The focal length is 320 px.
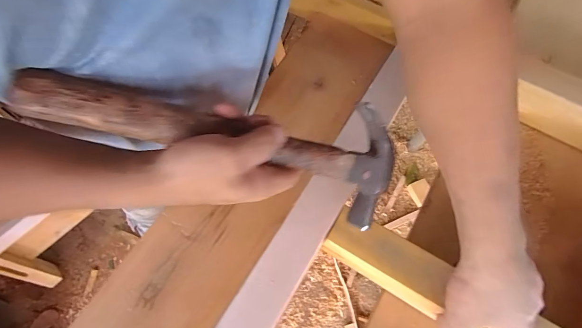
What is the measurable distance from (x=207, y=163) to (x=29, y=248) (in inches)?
47.13

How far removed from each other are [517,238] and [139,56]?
0.37 metres

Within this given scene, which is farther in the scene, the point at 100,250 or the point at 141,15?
the point at 100,250

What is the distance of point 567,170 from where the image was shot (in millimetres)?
518

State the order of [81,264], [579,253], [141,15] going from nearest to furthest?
[141,15] → [579,253] → [81,264]

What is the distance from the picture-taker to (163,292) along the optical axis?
0.39m

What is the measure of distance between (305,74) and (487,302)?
1.282 ft

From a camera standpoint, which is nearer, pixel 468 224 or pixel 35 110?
pixel 35 110

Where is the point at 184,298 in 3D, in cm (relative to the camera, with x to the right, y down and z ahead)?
(-13.0, 16.4, 38.6)

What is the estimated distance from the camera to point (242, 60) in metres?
0.31

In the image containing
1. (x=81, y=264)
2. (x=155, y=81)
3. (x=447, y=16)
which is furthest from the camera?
(x=81, y=264)

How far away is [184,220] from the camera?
41.8 centimetres

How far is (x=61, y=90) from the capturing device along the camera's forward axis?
0.784 feet

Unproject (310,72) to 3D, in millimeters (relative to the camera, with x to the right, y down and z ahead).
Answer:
(32, -153, 524)

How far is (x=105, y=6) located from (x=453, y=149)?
29.5 centimetres

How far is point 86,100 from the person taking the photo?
0.25m

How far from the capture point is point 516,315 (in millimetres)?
307

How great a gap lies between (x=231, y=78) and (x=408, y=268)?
0.945 ft

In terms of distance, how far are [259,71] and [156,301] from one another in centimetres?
29.7

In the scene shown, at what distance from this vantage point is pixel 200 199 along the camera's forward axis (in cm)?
25.9

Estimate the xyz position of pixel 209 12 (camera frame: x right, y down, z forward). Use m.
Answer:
(-0.065, -0.120, 0.250)

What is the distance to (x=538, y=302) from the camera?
31.5cm

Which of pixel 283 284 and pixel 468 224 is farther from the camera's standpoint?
pixel 283 284
